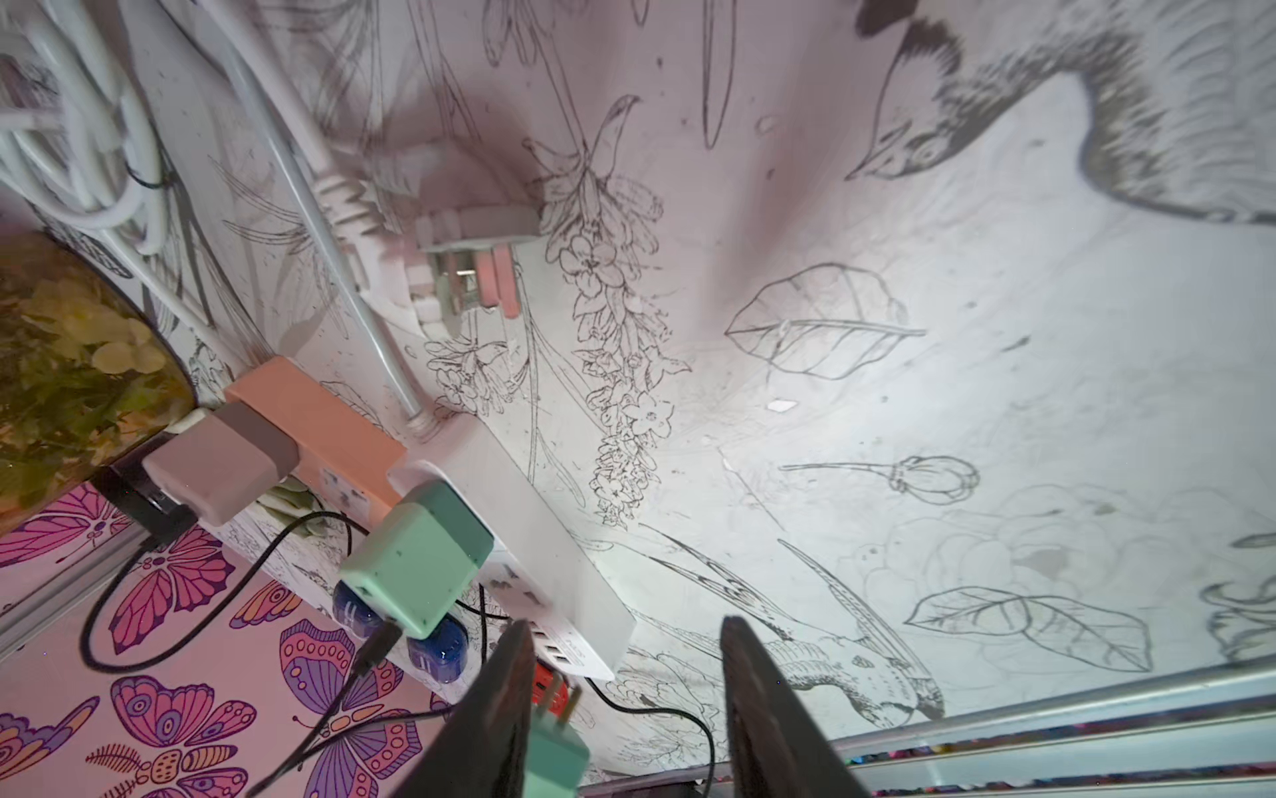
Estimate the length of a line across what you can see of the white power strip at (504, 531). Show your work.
True size ≈ 15.0 cm
Opposite edges: (427, 442), (618, 662)
Size in pixels = √((618 - 427)² + (662 - 442)²) = 291 px
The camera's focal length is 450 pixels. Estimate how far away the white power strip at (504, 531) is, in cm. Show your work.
Depth = focal length · true size / size in pixels = 450 · 15.0 / 291 = 23.2 cm
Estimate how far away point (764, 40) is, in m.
0.096
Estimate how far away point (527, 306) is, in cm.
16.4
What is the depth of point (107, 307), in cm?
29.8
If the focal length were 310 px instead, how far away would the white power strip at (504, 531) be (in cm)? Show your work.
Depth = focal length · true size / size in pixels = 310 · 15.0 / 291 = 16.0 cm
